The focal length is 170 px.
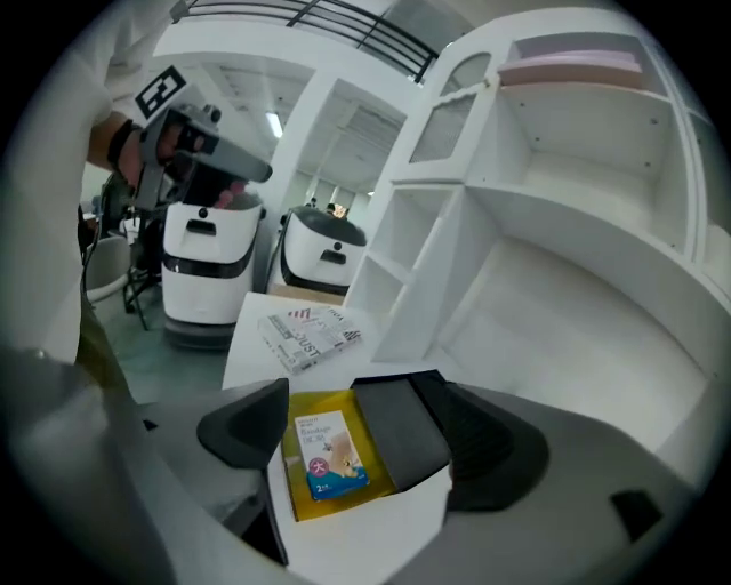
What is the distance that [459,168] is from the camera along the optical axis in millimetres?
288

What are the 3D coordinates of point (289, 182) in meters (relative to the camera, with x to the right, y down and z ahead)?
(-0.660, -0.950, 1.241)

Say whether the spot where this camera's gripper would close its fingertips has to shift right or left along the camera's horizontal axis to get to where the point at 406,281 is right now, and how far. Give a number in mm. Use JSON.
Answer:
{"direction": "right", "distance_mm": 101}

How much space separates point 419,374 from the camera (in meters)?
0.393

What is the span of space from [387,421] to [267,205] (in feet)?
5.371

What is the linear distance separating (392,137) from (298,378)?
2606mm

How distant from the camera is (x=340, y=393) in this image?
30.1 centimetres

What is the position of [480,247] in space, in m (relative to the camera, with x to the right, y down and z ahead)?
(0.309, -0.126, 0.410)

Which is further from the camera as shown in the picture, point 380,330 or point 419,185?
point 380,330

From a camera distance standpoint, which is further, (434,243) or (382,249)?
(382,249)

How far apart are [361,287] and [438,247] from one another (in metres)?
0.366

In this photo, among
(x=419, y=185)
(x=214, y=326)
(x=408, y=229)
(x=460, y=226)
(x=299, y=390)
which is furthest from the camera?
(x=214, y=326)

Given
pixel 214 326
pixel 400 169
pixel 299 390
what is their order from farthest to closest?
pixel 214 326 > pixel 400 169 > pixel 299 390

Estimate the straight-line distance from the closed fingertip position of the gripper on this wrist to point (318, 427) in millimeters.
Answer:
230

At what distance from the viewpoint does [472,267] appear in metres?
0.442

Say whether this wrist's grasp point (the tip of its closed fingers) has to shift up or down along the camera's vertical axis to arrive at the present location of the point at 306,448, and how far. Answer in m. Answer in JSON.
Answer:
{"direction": "down", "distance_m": 0.184}

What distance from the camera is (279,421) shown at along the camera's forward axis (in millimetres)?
66

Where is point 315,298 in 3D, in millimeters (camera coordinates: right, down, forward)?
(-260, 27, 852)

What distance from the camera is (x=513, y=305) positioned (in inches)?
15.90

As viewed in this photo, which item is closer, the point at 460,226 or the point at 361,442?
the point at 361,442

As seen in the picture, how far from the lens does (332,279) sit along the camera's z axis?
3.790ft

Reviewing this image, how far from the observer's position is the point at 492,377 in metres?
0.410

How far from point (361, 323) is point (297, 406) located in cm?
38.8

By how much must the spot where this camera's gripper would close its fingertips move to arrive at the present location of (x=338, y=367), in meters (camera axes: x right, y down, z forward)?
(-0.064, 0.132, 0.302)

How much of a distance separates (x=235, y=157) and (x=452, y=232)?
1.290 ft

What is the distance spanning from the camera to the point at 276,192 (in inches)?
48.48

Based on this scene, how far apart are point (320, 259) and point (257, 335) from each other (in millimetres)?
717
